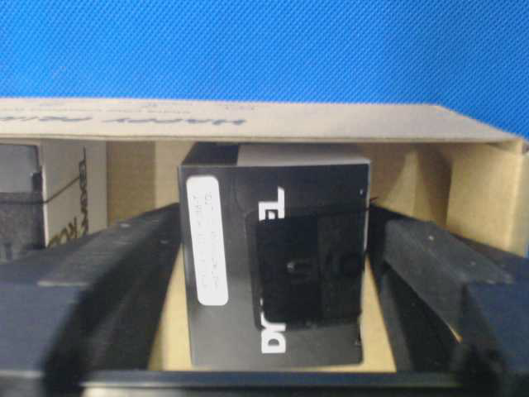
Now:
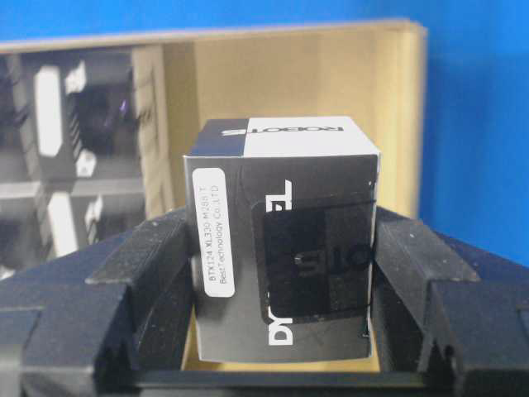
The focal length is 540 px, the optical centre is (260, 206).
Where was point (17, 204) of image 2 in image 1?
out of view
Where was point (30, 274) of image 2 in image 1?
out of view
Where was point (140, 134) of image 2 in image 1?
hidden
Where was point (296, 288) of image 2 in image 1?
moved
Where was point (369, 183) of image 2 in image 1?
moved
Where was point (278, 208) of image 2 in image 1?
moved
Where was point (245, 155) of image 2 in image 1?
moved
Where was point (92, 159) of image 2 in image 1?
out of view
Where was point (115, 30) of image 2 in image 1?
[32, 87]
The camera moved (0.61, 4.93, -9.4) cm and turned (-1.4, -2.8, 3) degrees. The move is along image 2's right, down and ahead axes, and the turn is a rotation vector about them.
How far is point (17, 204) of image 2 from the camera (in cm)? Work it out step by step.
In image 1: out of view, so can't triangulate
Depth ~ 24.8 cm
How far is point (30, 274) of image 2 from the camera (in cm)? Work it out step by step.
In image 1: out of view, so can't triangulate
Depth ~ 9.5 cm
